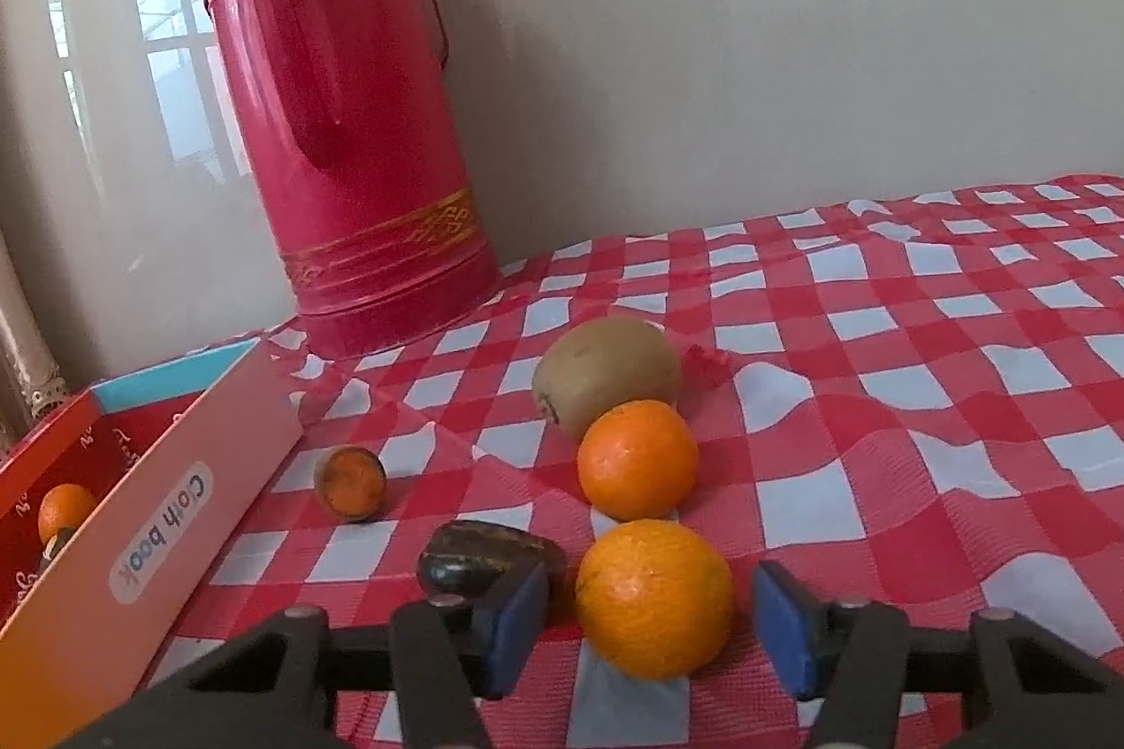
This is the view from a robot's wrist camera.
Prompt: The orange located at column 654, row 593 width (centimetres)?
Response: 3.6

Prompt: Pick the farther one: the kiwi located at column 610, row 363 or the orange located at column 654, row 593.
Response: kiwi

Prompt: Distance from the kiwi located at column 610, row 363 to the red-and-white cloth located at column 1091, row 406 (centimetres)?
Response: 18.4

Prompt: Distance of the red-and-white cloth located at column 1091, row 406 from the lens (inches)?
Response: 8.2

